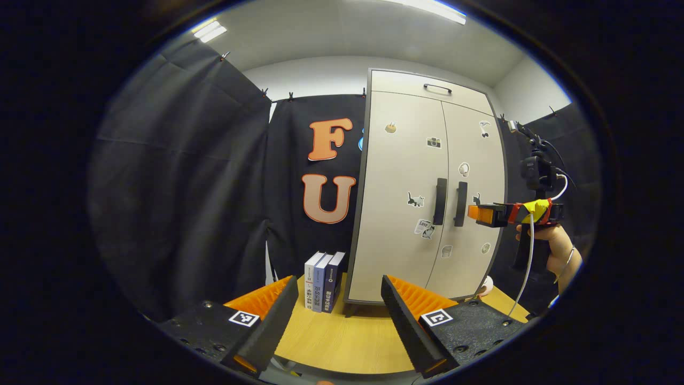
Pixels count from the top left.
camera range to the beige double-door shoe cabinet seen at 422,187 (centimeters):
46.2
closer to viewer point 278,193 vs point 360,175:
point 360,175
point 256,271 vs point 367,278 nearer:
point 367,278
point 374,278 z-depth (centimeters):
48.6
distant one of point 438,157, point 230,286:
point 230,286
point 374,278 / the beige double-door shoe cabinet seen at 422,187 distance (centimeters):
35.7
